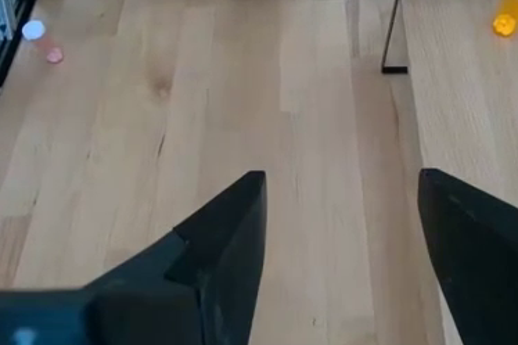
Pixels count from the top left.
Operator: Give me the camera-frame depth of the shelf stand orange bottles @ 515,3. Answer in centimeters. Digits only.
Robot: 38.7
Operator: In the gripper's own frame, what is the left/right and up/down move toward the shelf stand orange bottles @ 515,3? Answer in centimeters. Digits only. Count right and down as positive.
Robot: 17.4, -0.9
